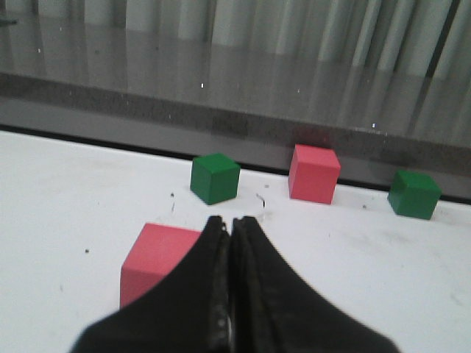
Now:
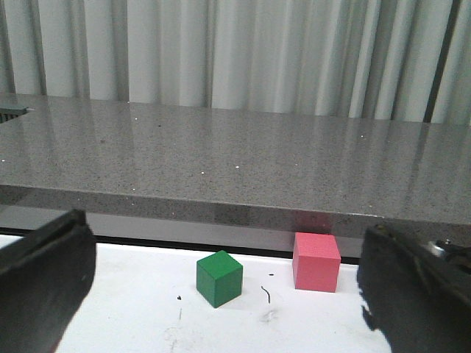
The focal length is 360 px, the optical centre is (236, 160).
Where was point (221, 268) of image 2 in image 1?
[218, 164]
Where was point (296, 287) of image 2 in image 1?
[291, 197]
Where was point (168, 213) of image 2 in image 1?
[164, 117]
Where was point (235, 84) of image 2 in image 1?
[238, 18]
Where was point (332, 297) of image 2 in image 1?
[327, 208]
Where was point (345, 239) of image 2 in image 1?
[344, 159]
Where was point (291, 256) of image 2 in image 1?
[287, 172]
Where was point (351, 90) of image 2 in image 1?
[357, 36]
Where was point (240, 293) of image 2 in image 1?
[235, 196]
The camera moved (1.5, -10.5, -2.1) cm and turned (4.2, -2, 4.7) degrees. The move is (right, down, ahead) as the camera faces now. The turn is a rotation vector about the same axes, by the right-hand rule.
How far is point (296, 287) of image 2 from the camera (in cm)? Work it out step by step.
Same point in image 1: (291, 197)
Lens distortion: small
With the camera's turn undone = (291, 197) rotated by (-4.2, 2, -4.7) degrees = (309, 219)
Disparity in y = 219 - 287 = -68 px
Pixels from centre = 219 - 160 = 59 px
Depth = (focal length * move down - pixels from centre * move ahead) / disparity = (360 * (-10.5) - 59 * (-2.1)) / (-68) = (-3780 - (-123.9)) / (-68) = -3656.1 / (-68) = 53.8 cm
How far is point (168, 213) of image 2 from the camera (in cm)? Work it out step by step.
Same point in image 1: (164, 117)
Lens distortion: small
With the camera's turn undone = (164, 117) rotated by (-4.2, 2, -4.7) degrees = (175, 149)
Disparity in y = 149 - 213 = -64 px
Pixels from centre = 149 - 160 = -11 px
Depth = (focal length * move down - pixels from centre * move ahead) / disparity = (360 * (-10.5) - (-11) * (-2.1)) / (-64) = (-3780 - 23.1) / (-64) = -3803.1 / (-64) = 59.4 cm
